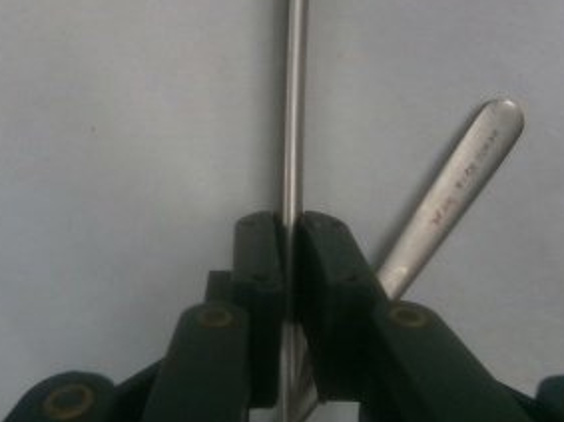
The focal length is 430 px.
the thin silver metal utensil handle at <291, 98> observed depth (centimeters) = 11.4
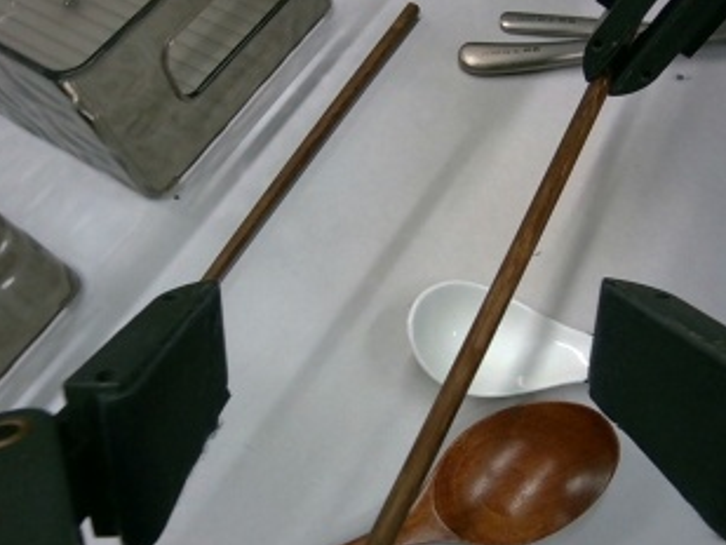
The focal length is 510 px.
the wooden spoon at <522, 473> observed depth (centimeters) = 16.9
